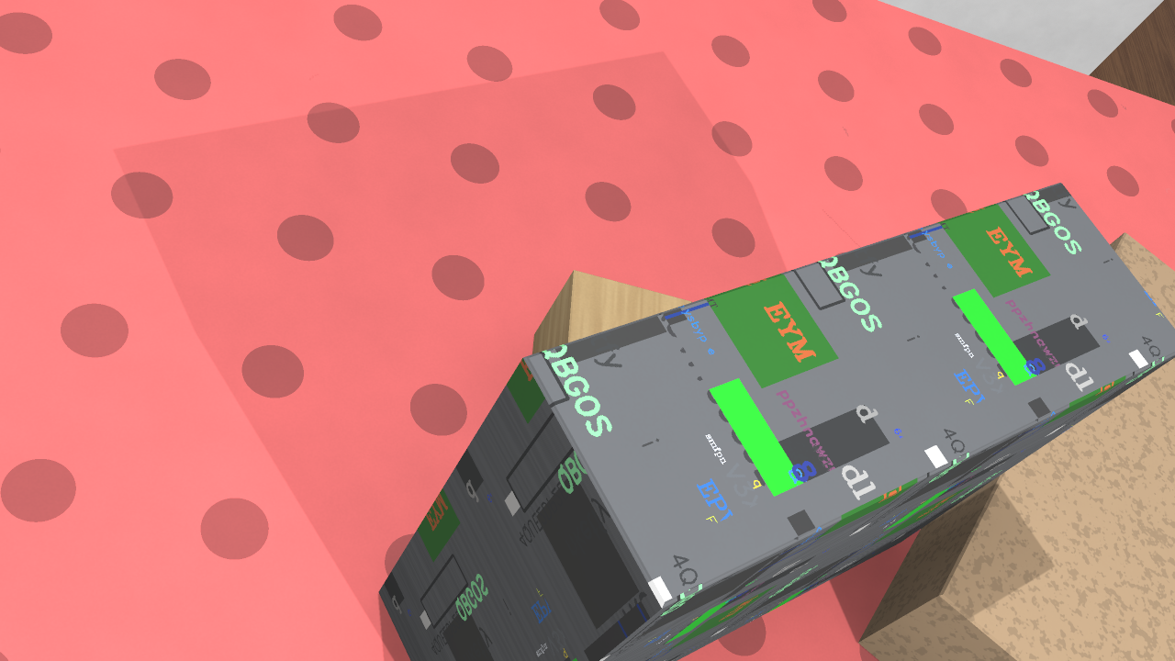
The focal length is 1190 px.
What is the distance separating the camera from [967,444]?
28.0 cm

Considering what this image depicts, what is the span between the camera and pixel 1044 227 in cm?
33.3

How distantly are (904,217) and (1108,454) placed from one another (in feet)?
0.495

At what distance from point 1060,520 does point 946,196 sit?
197 millimetres

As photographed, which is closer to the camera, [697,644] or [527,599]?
[527,599]

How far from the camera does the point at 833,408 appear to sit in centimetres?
27.1

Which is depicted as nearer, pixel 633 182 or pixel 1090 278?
pixel 1090 278

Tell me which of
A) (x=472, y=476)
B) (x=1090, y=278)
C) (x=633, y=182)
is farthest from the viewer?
(x=633, y=182)

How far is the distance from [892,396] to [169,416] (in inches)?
8.67

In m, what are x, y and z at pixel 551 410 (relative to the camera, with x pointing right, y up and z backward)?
(-0.007, -0.017, -0.246)

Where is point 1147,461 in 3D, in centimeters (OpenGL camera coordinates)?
(20.6, -4.8, -44.0)

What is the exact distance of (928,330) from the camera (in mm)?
296

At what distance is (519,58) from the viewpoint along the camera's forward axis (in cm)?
50.6

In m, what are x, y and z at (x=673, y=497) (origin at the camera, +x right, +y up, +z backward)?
(0.018, -0.034, -0.244)

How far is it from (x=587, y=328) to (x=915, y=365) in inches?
5.07

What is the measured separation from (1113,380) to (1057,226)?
0.163ft

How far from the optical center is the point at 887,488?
0.869 ft

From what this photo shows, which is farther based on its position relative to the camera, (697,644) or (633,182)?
(633,182)

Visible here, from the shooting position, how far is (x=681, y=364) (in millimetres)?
263

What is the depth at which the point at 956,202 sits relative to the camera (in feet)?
1.834

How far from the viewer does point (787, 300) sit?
0.284 meters

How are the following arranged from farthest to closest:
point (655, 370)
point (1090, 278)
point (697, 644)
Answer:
point (697, 644) > point (1090, 278) > point (655, 370)

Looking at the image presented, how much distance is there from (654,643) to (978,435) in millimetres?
92
